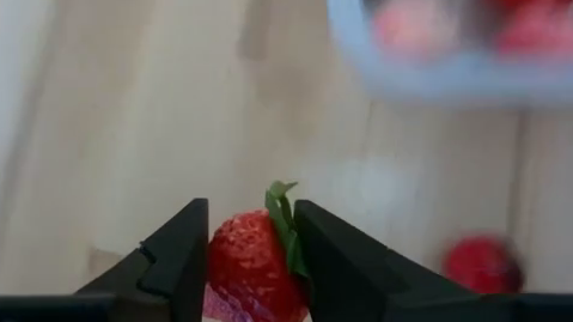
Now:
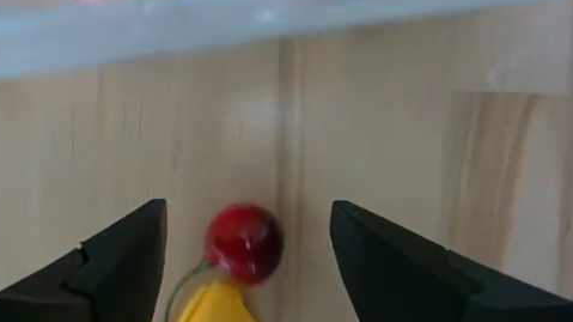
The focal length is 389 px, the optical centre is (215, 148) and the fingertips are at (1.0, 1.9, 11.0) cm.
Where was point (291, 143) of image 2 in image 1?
[522, 202]
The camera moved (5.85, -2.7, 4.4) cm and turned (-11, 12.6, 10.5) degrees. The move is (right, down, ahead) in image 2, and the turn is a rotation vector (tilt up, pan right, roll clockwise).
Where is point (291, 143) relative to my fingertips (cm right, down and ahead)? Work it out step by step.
In image 1: (522, 202)
Lens distortion: small
Without the rotation = (522, 202) rotated by (11, -12.6, -10.5) degrees = (401, 82)
Parallax in x = 401 − 291 = 110 px
Pixels from centre = 401 − 215 = 186 px
Depth = (focal length × move right − pixels from centre × move ahead) / parallax = (389 × 5.85 − 186 × 4.4) / 110 = (2275.65 − 818.4) / 110 = 1457.25 / 110 = 13.2 cm
Right of the camera = (x − centre x) × depth / focal length = (291 − 215) × 13.2 / 389 = 2.6 cm
Down from the camera = (y − centre y) × depth / focal length = (143 − 148) × 13.2 / 389 = -0.2 cm
Offset = (right, down, depth) − fingertips = (2.6, -0.2, 13.2) − (1.0, 1.9, 11.0) = (1.6, -2.1, 2.2) cm
Between the fingers? no
